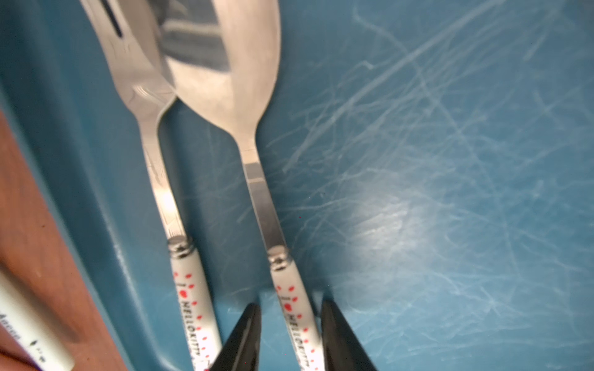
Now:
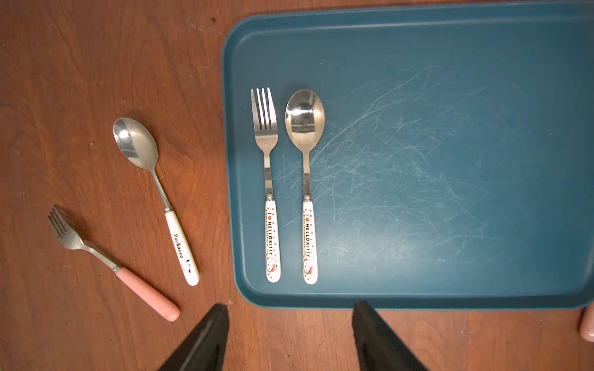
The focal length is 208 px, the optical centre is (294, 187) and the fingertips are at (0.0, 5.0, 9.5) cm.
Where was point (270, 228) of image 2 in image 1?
[189, 316]
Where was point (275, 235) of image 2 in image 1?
[208, 334]
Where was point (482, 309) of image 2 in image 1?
out of view
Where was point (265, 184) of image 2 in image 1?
[160, 212]
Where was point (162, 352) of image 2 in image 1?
out of view
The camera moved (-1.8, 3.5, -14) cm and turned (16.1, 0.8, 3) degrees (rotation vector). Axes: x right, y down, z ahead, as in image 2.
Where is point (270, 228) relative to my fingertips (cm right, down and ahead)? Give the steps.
Match in image 1: (189, 316)
Lens distortion: small
Corrected for the turn = (189, 316) rotated by (-16.1, -0.8, -3) degrees = (166, 427)
Disparity in y = 427 − 228 = 199 px
Pixels from centre = 427 − 187 = 240 px
Depth = (focal length × move down − pixels from centre × move ahead) ÷ disparity = (208 × 3.5 − 240 × (-14)) ÷ 199 = (728 − (-3360)) ÷ 199 = 4088 ÷ 199 = 20.5 cm
Right of the camera ≈ -2.4 cm
Down from the camera ≈ 3.8 cm
From the fingertips = (right, down, depth) − fingertips = (-2.4, 3.8, 20.5) − (0.0, 5.0, 9.5) = (-2.4, -1.2, 11.0) cm
Would the fingertips close on that exact spot? no
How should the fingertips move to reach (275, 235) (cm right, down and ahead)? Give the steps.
Match in image 1: (208, 334)
Lens distortion: small
Corrected for the turn = (208, 334) rotated by (-16.1, -0.8, -3) degrees = (189, 455)
Disparity in y = 455 − 235 = 220 px
Pixels from centre = 455 − 187 = 268 px
Depth = (focal length × move down − pixels from centre × move ahead) ÷ disparity = (208 × 3.5 − 268 × (-14)) ÷ 220 = (728 − (-3752)) ÷ 220 = 4480 ÷ 220 = 20.4 cm
Right of the camera ≈ -1.9 cm
Down from the camera ≈ 4.5 cm
From the fingertips = (right, down, depth) − fingertips = (-1.9, 4.5, 20.4) − (0.0, 5.0, 9.5) = (-1.9, -0.5, 10.9) cm
Would the fingertips close on that exact spot? no
